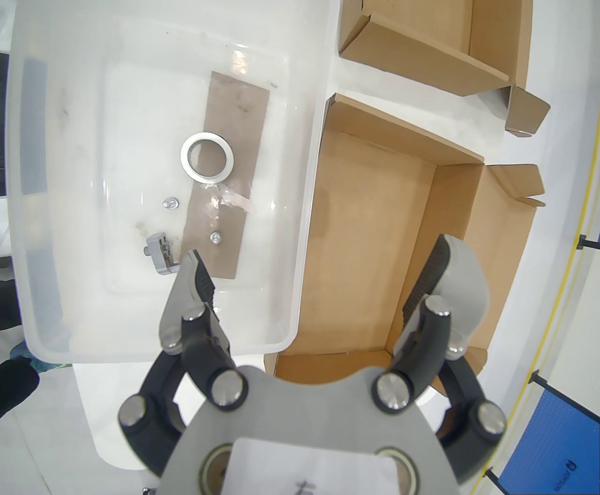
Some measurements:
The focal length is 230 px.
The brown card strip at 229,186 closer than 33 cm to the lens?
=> Yes.
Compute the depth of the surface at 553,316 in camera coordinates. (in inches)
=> 86.3 in.
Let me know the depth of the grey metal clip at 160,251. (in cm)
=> 21.7 cm.
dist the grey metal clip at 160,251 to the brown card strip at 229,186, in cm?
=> 9.7 cm.
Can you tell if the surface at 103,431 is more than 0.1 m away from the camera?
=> Yes.
